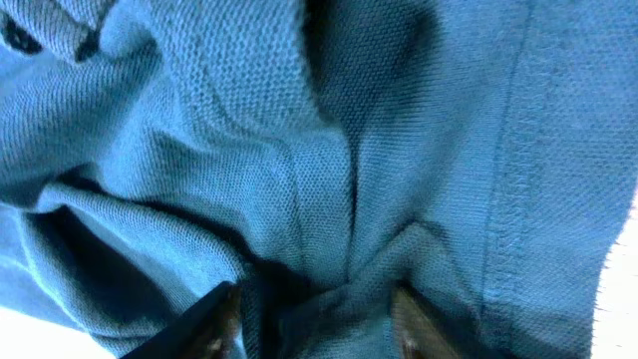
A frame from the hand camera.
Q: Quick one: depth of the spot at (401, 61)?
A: Maybe 7.8 centimeters.
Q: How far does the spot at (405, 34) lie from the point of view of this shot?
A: Approximately 7.5 centimeters.
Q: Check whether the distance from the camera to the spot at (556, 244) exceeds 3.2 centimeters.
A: yes
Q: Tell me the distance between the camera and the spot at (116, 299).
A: Estimated at 12.3 centimeters.
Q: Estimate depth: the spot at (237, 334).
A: It's 9.5 centimeters away.
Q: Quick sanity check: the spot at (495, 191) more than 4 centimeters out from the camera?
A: yes
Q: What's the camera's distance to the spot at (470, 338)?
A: About 6.1 centimeters from the camera.
